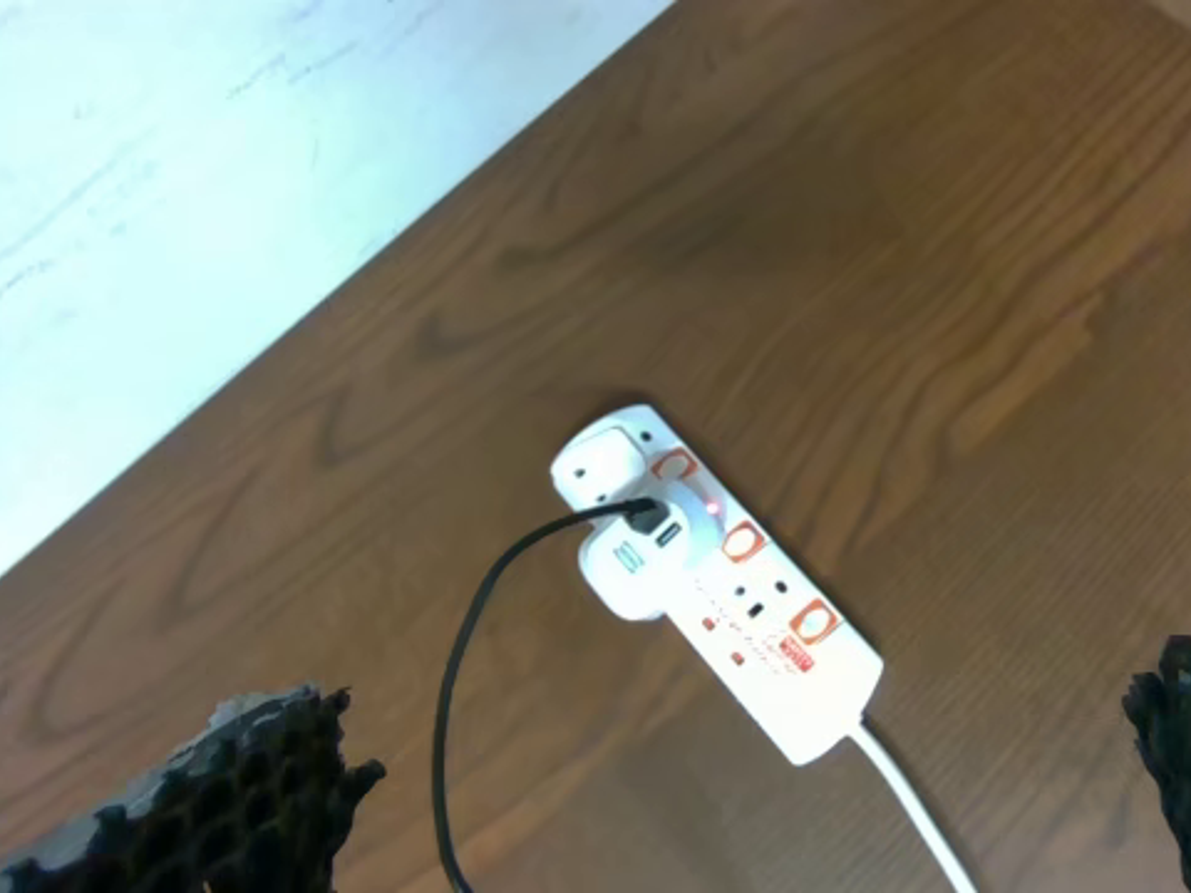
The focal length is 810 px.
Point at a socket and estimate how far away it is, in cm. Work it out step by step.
Location: (713, 579)
Edge pixels: (569, 442), (843, 736)
Span in pixels = √((843 - 569)² + (736 - 442)²) = 402 px
Physical span ≈ 20.6 cm
Depth = focal length · physical span / span in pixels = 810 · 20.6 / 402 = 41.5 cm
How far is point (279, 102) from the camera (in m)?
0.421
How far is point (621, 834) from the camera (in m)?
0.412
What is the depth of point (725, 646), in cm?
40.6
